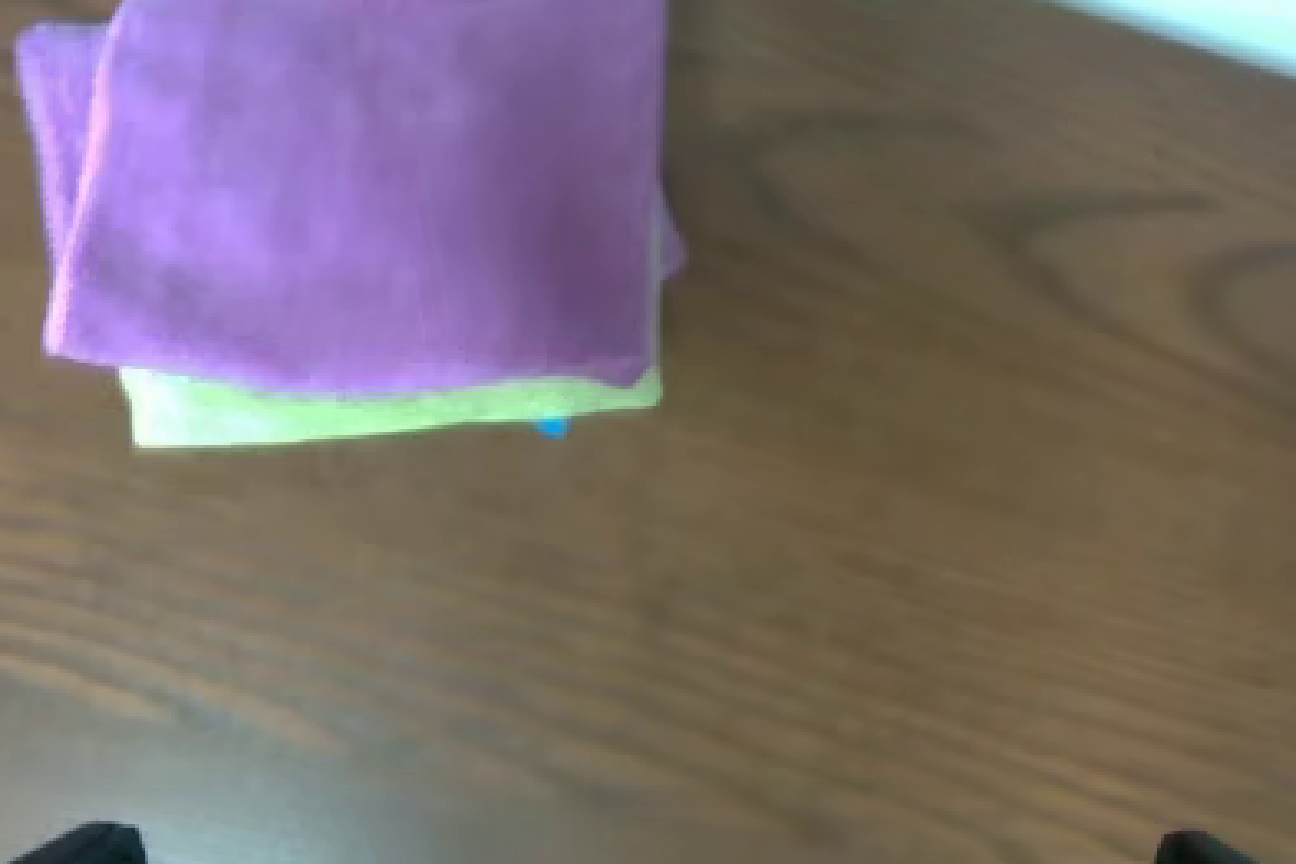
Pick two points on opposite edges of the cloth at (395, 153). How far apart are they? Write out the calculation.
Physical size ≈ 15.6 cm
Endpoints: (87, 153), (654, 153)
Size in pixels = 654 - 87 = 567 px
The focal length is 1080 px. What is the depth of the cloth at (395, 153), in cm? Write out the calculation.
Depth = focal length × physical size / size in pixels = 1080 × 15.6 / 567 = 29.7 cm
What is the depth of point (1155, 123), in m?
0.45
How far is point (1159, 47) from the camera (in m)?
0.45
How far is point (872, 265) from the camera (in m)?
0.42
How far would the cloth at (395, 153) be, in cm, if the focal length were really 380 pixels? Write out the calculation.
Depth = focal length × physical size / size in pixels = 380 × 15.6 / 567 = 10.5 cm
